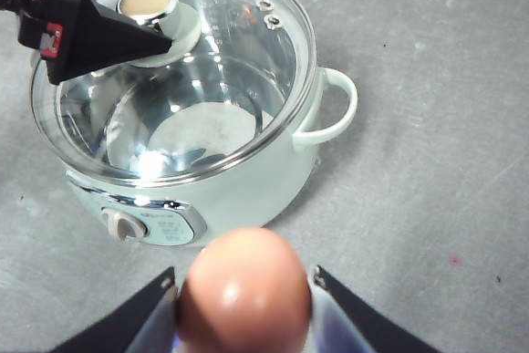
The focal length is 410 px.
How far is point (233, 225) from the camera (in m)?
0.356
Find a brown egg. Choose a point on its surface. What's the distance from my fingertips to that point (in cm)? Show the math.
Where the fingertips would meet: at (243, 277), depth ≈ 13.4 cm
Brown egg: at (243, 300), depth ≈ 11.0 cm
Forward = object depth - fingertip depth = 11.0 - 13.4 = -2.4 cm
Right of the fingertips ≈ 0.0 cm
Down from the fingertips ≈ 0.1 cm
Total distance = sqrt(forward^2 + right^2 + down^2) = sqrt((-2.4)^2 + 0.0^2 + 0.1^2) = 2.4 cm
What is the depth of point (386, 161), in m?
0.429
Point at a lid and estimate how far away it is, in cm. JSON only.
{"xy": [175, 117], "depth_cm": 46.1}
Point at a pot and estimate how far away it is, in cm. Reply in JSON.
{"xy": [185, 145], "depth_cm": 43.5}
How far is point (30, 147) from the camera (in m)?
0.502
